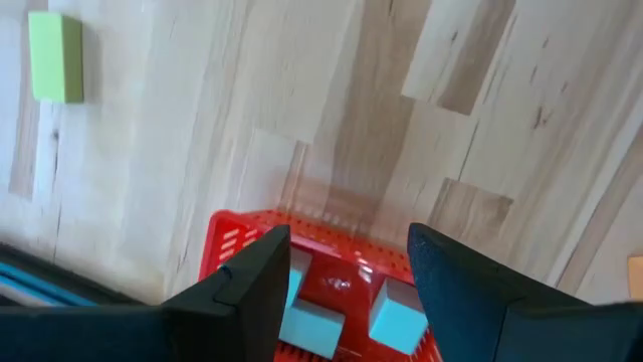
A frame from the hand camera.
If this photo were flipped top to bottom, would the teal block at column 398, row 322 appear to the left or right of the light green block at column 54, row 29?
Right
If this photo were printed on thin paper and viewed from the front, which side would the light green block at column 54, row 29 be on, right or left?
Left
